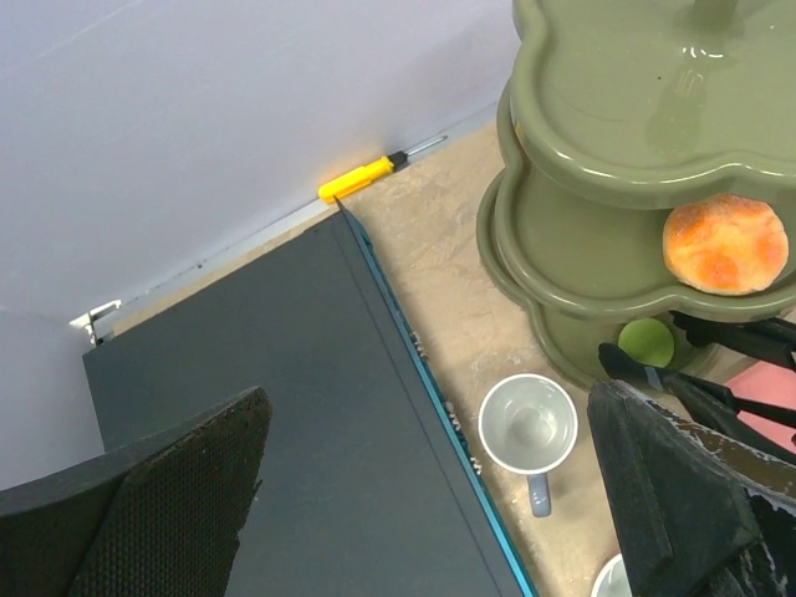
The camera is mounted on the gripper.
Query: Which side of the frame, right or left, holds the top tier located at (x=770, y=100)?
Result: right
Query: In the camera's view, which direction should the gripper travel to get farther from the top tier located at (x=770, y=100), right or left?
Result: left
Query: To move the bun-like sweet located at (x=723, y=233) away from the middle of the image, do I slide it right or left?
Result: right
